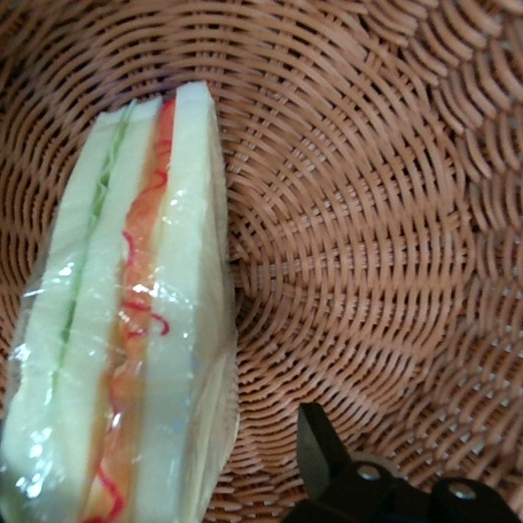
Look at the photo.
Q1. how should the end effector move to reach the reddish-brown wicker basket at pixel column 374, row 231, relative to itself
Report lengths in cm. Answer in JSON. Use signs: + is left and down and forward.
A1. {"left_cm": -7.8, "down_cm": -6.9, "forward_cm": 1.9}

